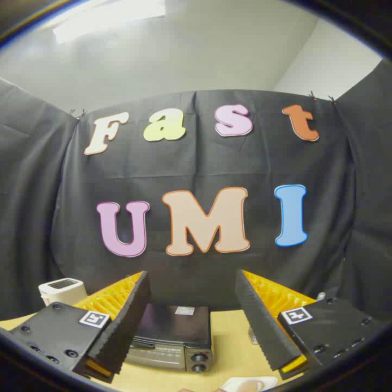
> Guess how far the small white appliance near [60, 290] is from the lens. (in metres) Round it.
~0.45 metres
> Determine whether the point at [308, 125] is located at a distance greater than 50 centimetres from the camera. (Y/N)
Y
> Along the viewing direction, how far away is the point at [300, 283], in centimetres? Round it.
~62 centimetres
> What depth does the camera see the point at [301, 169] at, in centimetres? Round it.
~72 centimetres
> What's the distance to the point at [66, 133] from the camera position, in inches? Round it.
~36 inches
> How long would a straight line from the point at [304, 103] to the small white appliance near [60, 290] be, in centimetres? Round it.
~167 centimetres
